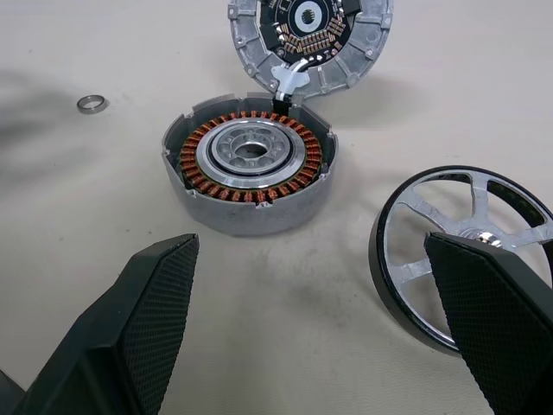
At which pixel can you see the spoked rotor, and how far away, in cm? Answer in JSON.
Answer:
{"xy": [479, 201], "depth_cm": 14.9}

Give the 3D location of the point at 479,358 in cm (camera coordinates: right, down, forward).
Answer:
(4.7, 3.4, 7.7)

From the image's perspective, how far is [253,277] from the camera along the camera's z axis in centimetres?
15.9

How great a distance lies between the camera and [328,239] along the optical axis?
174 millimetres

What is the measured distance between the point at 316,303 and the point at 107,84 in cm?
23.0

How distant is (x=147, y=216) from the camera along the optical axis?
18.2 cm

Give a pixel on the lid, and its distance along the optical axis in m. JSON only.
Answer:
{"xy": [309, 34], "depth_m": 0.195}

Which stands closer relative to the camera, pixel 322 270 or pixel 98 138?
pixel 322 270

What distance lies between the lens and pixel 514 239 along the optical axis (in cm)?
14.2

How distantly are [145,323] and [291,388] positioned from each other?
0.276ft

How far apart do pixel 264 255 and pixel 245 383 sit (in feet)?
0.190

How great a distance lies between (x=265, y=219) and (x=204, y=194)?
3.3 cm

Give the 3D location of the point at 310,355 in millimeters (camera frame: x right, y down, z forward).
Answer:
(15, 60, 137)

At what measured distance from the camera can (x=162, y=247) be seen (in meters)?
0.085

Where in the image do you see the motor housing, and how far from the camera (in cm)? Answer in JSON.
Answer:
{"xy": [250, 170], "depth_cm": 17.1}

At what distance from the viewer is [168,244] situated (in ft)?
0.290

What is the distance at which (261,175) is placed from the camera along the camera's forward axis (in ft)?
0.562

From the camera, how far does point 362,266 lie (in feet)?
0.535

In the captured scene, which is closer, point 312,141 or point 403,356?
point 403,356

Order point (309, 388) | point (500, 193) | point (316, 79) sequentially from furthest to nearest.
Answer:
point (316, 79) > point (500, 193) > point (309, 388)
